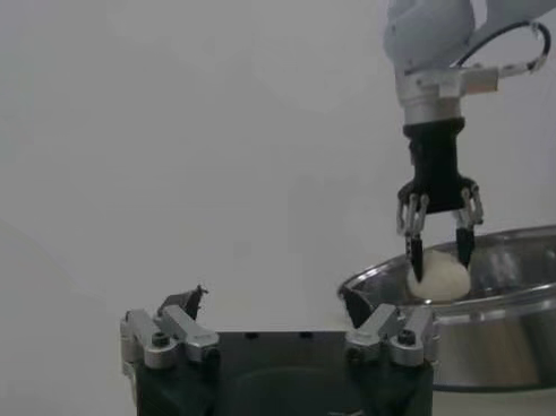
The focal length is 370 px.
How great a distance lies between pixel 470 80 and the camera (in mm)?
375

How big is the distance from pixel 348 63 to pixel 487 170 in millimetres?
354

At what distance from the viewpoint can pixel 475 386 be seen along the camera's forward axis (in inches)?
11.93

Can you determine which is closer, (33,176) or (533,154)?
(33,176)

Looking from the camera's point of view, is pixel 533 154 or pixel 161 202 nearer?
pixel 161 202

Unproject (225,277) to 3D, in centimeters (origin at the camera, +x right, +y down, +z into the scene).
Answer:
(-9.7, 12.8, 68.1)

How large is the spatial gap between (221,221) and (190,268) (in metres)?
0.103

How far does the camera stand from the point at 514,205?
78.3 cm

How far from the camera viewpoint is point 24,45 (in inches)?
24.24

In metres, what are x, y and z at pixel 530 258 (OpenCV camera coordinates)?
(0.318, 0.064, 0.489)

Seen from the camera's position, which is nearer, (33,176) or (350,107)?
(33,176)

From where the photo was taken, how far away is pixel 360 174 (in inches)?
28.59

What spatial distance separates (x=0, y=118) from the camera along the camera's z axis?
0.610 metres

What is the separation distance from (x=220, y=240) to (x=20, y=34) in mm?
501

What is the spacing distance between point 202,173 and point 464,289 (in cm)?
45.1

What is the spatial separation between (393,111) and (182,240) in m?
0.474

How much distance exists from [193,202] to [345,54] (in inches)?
16.00

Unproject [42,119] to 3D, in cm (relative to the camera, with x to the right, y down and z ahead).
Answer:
(-41.3, -15.6, 62.2)

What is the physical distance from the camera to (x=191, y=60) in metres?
0.669

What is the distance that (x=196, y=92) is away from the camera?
2.199 ft

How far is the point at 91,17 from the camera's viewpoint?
63.6 centimetres
